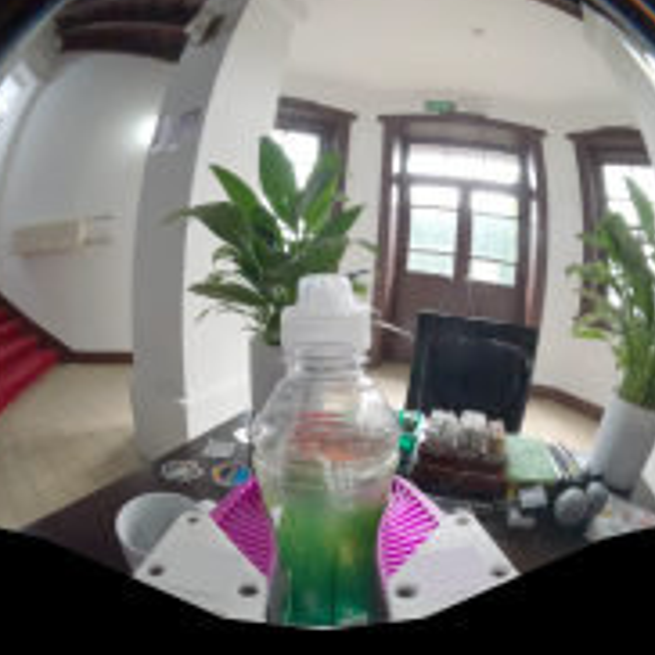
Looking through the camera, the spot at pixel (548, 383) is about 2.62 meters away.
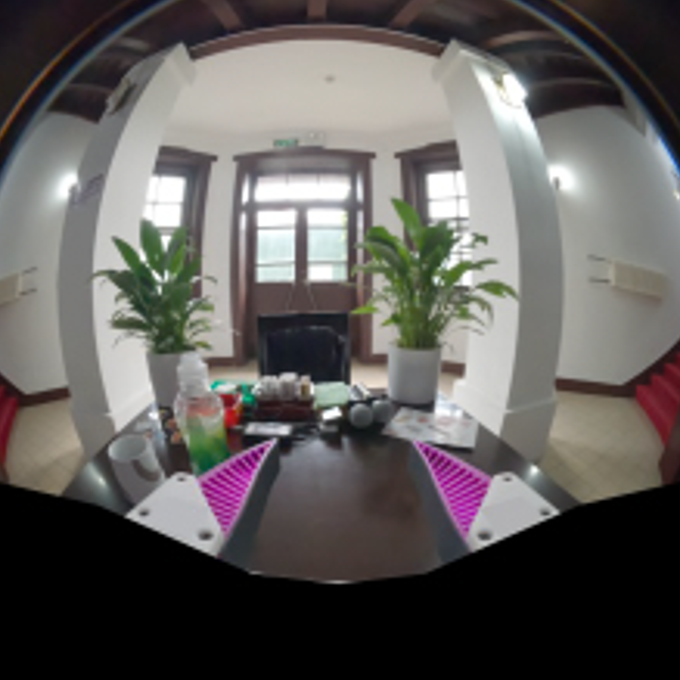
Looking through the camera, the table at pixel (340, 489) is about 0.39 meters away.
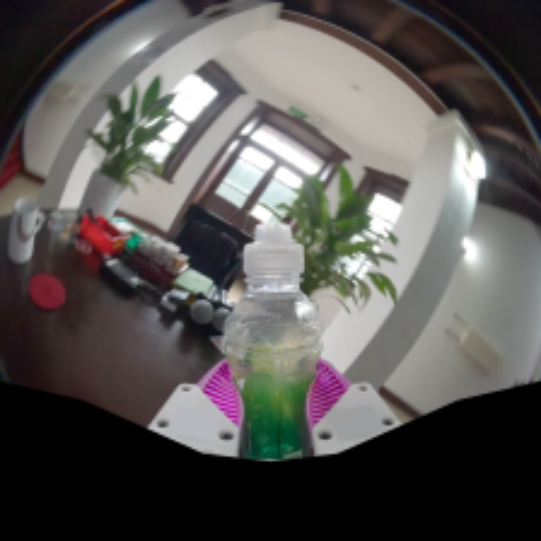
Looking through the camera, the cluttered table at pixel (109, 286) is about 0.34 meters away.
